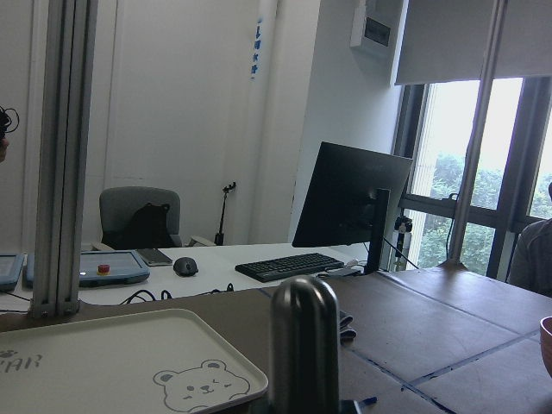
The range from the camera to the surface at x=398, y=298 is 0.95 meters.
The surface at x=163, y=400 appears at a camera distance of 0.47 meters.
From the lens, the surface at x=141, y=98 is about 2.56 meters away.
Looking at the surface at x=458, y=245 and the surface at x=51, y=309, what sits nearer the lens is the surface at x=51, y=309.
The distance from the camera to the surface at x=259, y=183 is 2.81 meters.
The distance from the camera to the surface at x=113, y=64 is 2.43 meters.
